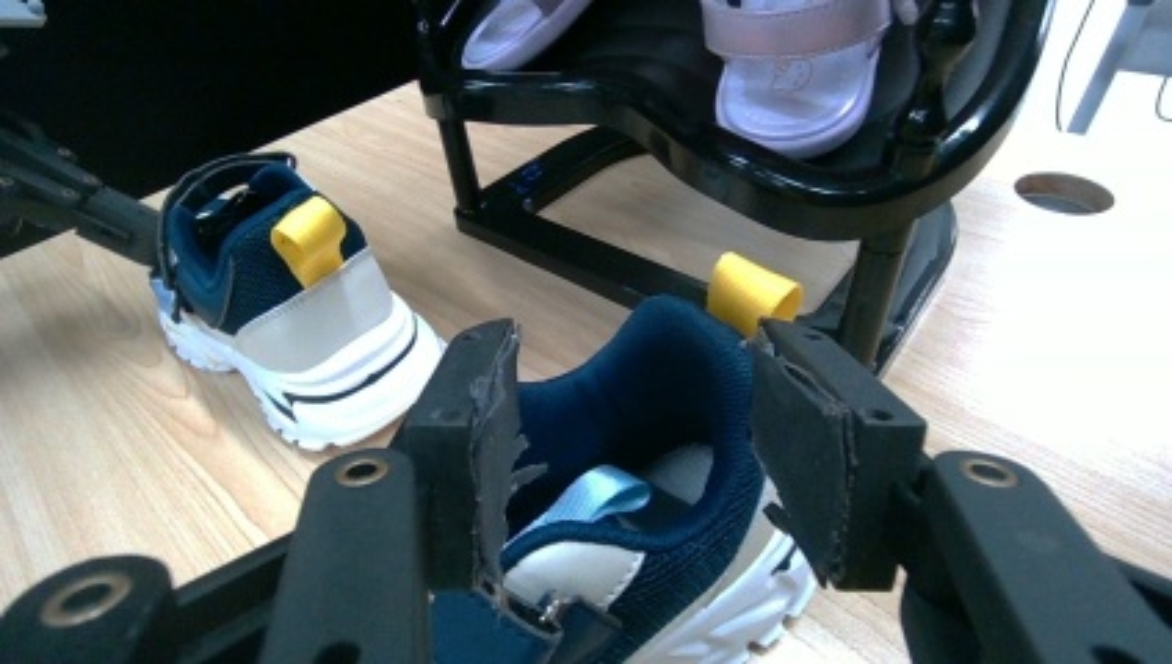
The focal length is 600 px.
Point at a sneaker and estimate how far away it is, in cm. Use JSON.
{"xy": [283, 311], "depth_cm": 23.5}
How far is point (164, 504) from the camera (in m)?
0.255
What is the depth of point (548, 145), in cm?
46.9
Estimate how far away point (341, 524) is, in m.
0.061
